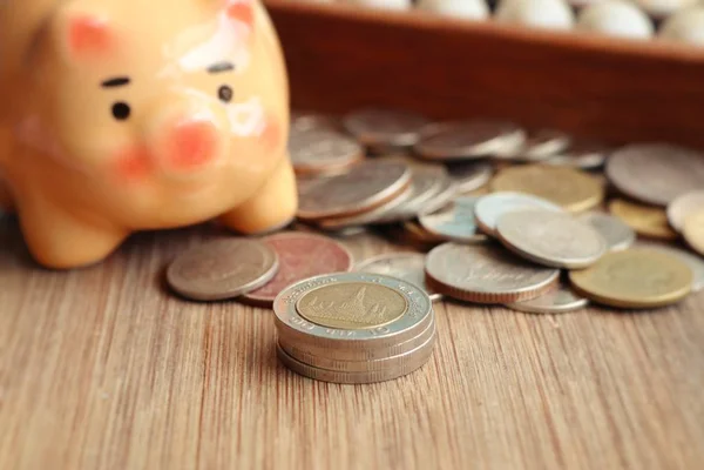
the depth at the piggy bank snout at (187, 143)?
The piggy bank snout at (187, 143) appears at a camera distance of 9.4 inches.
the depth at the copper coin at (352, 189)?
The copper coin at (352, 189) appears at a camera distance of 11.1 inches.
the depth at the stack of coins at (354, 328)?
The stack of coins at (354, 328) appears at a camera distance of 9.0 inches.
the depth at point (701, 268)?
Point (701, 268) appears at a camera distance of 10.5 inches.
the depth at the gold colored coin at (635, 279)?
The gold colored coin at (635, 279) appears at a camera distance of 10.1 inches.
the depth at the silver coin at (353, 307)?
The silver coin at (353, 307) appears at a camera distance of 9.3 inches.
